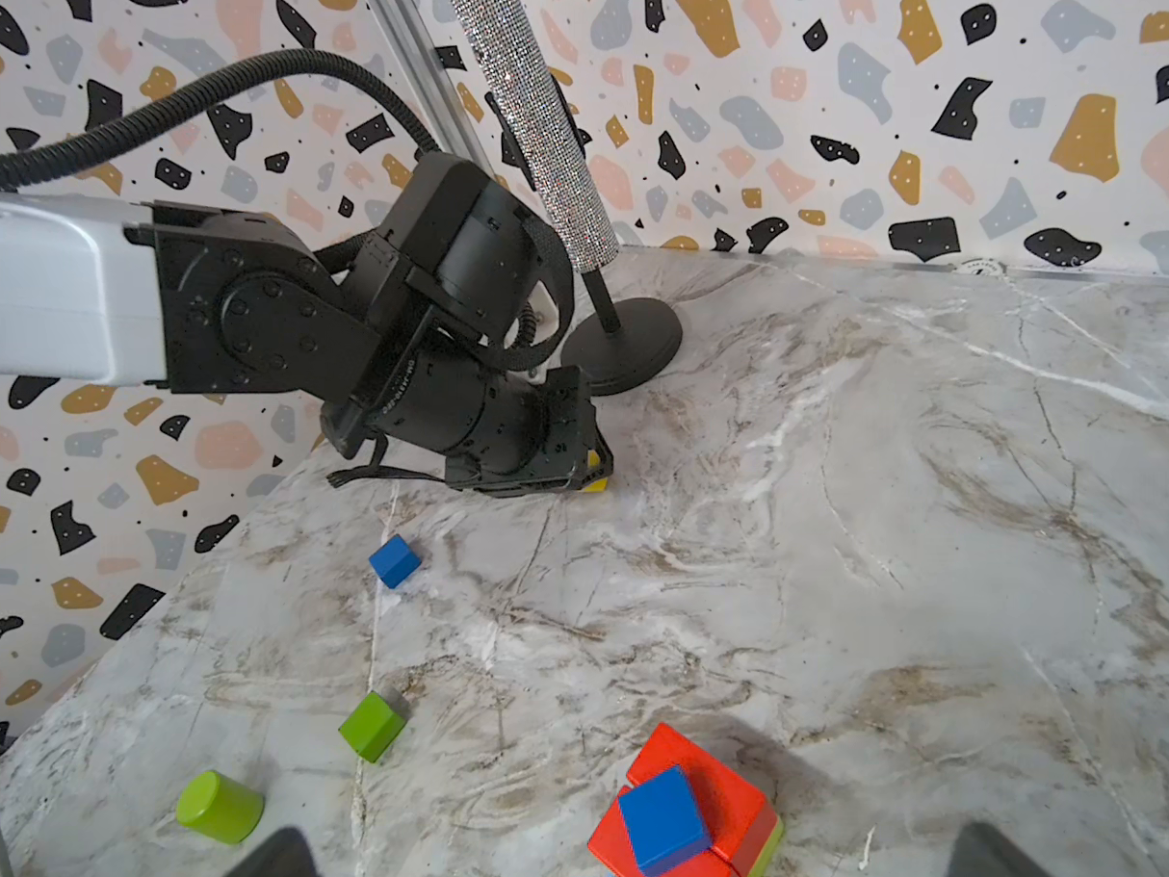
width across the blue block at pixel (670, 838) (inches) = 1.2
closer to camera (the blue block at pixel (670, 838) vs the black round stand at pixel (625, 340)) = blue block
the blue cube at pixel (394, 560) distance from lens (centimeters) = 49.7
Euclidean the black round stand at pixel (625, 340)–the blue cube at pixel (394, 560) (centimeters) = 26.0
